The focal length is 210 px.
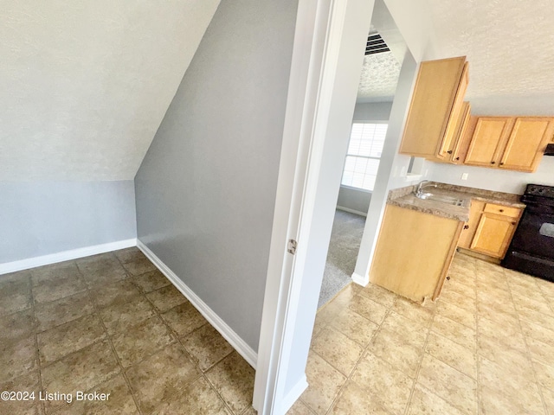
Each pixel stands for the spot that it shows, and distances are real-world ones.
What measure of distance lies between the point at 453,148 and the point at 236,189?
2590 millimetres

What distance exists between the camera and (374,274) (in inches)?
89.6

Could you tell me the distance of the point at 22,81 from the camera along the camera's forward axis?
45.9 inches

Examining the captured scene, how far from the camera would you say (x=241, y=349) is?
1375 millimetres

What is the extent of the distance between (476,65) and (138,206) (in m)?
4.04

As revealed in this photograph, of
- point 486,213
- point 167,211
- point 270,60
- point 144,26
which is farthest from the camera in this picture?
point 486,213

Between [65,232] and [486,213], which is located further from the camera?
[486,213]

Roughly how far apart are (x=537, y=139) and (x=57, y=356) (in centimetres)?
534

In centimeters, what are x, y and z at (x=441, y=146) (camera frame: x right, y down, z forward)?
(135, -50, 174)

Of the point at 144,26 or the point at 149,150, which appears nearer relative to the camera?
the point at 144,26

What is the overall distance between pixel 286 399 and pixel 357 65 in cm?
161

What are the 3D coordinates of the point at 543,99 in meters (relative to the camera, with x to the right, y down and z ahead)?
(3.65, -1.48, 2.90)

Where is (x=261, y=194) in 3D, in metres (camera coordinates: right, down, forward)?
(-0.08, -0.07, 1.09)

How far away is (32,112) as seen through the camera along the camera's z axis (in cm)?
133

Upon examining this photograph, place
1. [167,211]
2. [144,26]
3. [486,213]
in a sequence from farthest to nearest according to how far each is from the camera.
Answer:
[486,213], [167,211], [144,26]

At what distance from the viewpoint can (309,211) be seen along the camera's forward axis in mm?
796

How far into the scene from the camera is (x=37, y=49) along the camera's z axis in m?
1.06

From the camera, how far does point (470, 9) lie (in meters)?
1.54

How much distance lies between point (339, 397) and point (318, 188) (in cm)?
123

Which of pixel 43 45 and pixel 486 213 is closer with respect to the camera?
pixel 43 45

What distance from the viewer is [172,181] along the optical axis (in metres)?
1.77

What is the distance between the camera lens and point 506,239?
2965 mm

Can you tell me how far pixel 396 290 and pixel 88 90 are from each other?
3.01 metres
